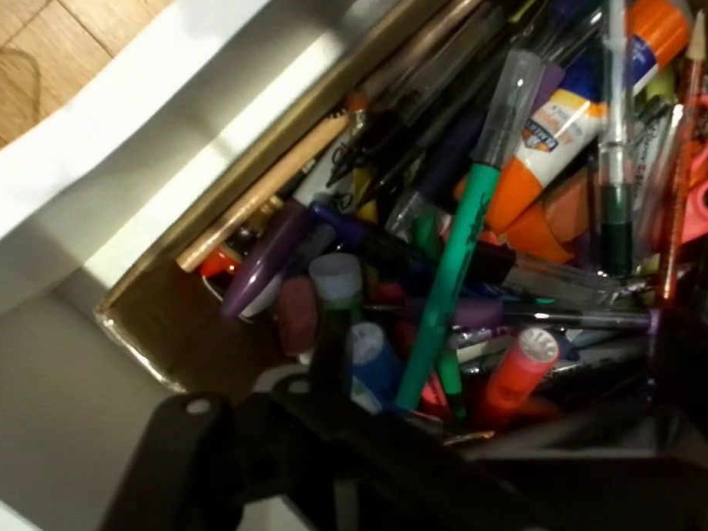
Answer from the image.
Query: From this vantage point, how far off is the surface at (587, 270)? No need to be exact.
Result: About 22 cm.
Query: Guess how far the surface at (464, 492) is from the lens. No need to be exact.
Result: Somewhere near 8 cm.
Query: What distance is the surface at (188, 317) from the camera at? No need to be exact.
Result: Looks like 21 cm.
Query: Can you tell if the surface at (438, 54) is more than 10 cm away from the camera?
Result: yes
